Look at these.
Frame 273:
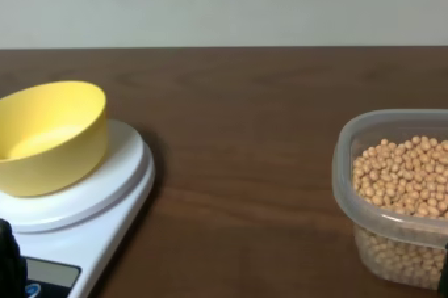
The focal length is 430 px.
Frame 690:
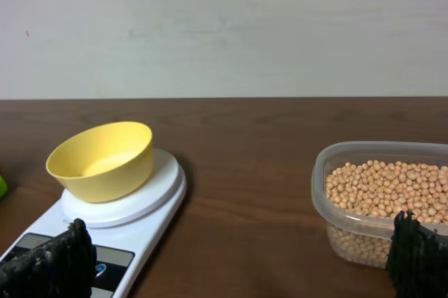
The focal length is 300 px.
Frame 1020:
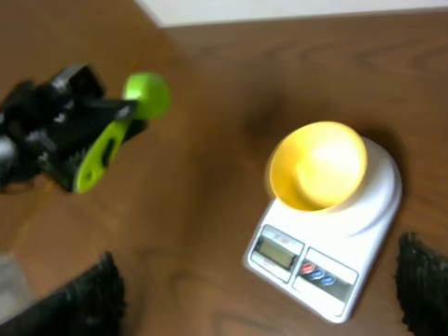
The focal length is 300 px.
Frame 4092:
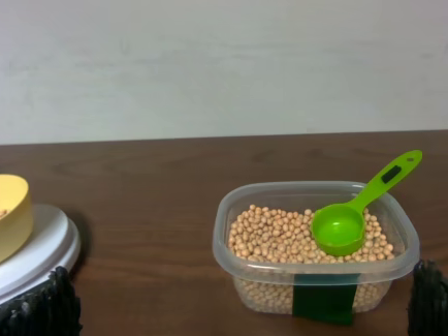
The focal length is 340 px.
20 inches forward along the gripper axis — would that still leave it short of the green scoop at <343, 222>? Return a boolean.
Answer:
False
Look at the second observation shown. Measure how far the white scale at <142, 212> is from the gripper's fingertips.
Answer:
9.5 inches.
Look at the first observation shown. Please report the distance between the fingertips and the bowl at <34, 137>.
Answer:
13.2 inches.
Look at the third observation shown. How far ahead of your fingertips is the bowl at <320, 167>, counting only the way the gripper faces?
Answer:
11.4 inches.
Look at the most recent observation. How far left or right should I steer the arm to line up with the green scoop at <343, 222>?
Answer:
Right 3.6 inches.
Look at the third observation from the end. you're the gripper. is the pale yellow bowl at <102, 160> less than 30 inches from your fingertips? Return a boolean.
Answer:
True
